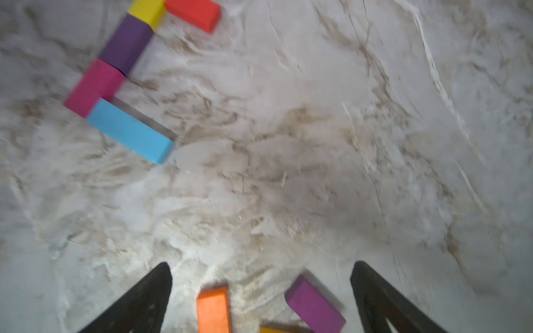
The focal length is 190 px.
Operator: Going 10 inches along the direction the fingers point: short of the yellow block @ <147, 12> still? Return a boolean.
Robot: false
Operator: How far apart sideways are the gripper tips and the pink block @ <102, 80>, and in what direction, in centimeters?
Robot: left 17.6 centimeters
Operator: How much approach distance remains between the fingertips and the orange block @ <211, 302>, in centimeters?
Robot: 4.5 centimeters
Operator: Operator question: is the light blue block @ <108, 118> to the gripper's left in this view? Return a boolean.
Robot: true
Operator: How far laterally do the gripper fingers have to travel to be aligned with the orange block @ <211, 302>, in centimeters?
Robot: left 5.1 centimeters
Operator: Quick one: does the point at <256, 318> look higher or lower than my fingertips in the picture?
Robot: lower
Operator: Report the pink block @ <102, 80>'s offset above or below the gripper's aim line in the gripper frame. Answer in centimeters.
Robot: up 7.4 centimeters
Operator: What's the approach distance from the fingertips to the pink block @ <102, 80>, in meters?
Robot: 0.157 meters
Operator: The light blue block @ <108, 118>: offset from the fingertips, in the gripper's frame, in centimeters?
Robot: left 16.6 centimeters, then up 4.0 centimeters, then forward 13.5 centimeters
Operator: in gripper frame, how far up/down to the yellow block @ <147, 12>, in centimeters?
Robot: up 14.0 centimeters
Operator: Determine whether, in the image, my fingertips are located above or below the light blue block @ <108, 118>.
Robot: below
